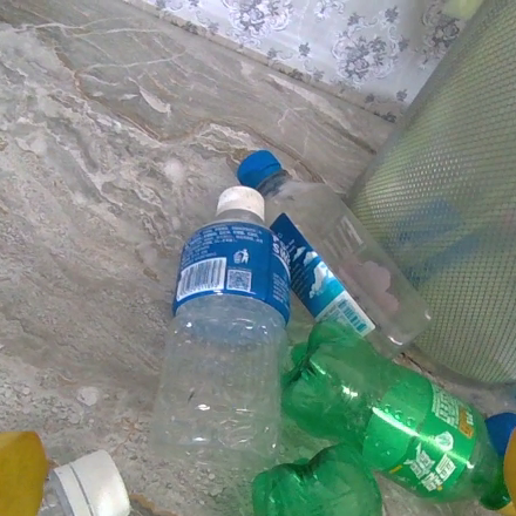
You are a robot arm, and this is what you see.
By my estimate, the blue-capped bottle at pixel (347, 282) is 27.6 cm from the camera.
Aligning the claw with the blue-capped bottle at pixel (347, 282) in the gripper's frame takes 4.5 cm to the right and 4.7 cm down.
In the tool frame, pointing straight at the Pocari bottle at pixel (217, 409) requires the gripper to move down.
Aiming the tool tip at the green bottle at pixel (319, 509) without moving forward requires 2.1 cm to the right and 10.3 cm down.
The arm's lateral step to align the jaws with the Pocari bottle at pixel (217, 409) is 2.3 cm to the left.
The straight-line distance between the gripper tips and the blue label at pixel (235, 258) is 15.2 cm.
